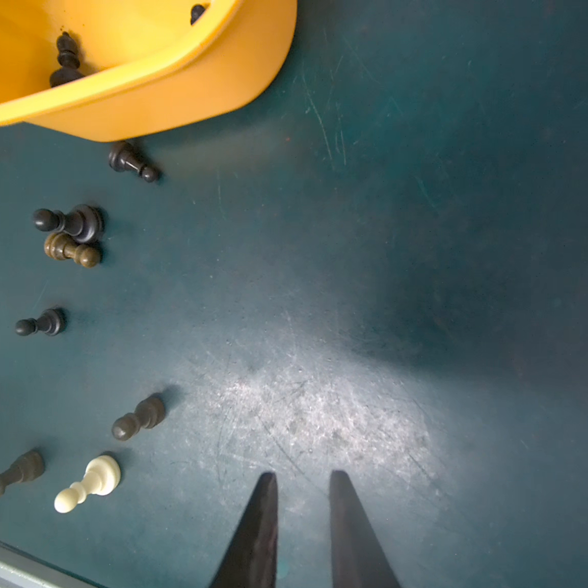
How far is the shallow yellow plastic storage box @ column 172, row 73 laterally from where the fingertips are in millimeters? Number only. Use signs: + is right.

-43

As viewed from the wrist camera, by how much is the shallow yellow plastic storage box above or below the gripper's line in millimeters? Number only. Count up as positive.

101

For alignment with the black pawn @ column 50, row 323, is a rightward move of the end effector required?

No.

